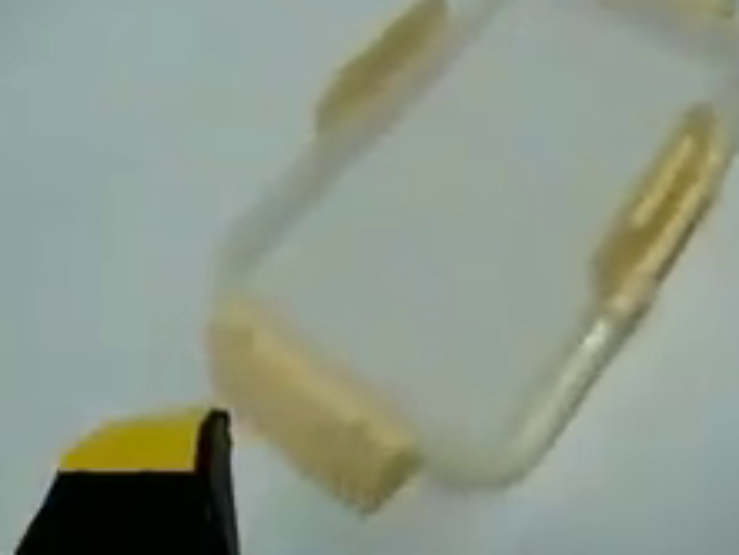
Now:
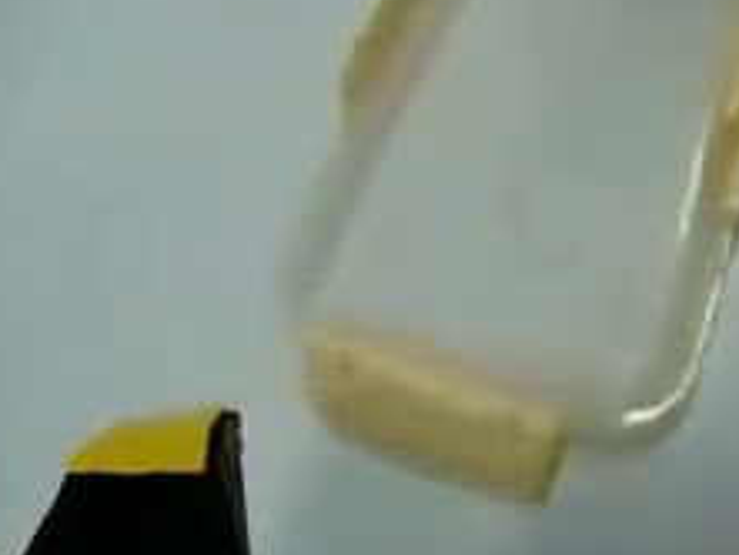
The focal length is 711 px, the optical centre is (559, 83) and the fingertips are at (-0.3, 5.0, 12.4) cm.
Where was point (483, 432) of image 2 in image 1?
[341, 433]
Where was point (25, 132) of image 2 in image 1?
[44, 70]
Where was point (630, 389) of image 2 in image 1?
[486, 437]
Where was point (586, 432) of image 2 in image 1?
[438, 462]
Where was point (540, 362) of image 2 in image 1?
[416, 393]
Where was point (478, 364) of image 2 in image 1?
[358, 375]
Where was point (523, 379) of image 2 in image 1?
[394, 400]
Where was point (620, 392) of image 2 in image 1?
[477, 437]
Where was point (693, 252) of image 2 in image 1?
[574, 337]
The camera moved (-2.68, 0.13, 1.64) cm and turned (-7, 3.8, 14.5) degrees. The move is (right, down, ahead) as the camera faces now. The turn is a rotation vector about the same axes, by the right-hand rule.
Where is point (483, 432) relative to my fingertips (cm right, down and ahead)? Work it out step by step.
Same point in image 1: (341, 433)
Lens distortion: too large to triangulate
Estimated depth ≈ 14.4 cm
Right of the camera ≈ -1.7 cm
Down from the camera ≈ 7.8 cm
From the fingertips = (right, down, depth) − fingertips = (-1.7, 7.8, 14.4) − (-0.3, 5.0, 12.4) = (-1.4, 2.8, 2.0) cm
Between the fingers? no
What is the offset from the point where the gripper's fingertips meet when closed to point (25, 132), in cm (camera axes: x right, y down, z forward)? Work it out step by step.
Same point in image 1: (44, 70)
Lens distortion: too large to triangulate
Estimated depth ≈ 22.0 cm
Right of the camera ≈ -20.9 cm
Down from the camera ≈ 1.9 cm
From the fingertips = (right, down, depth) − fingertips = (-20.9, 1.9, 22.0) − (-0.3, 5.0, 12.4) = (-20.6, -3.1, 9.6) cm
Between the fingers? no
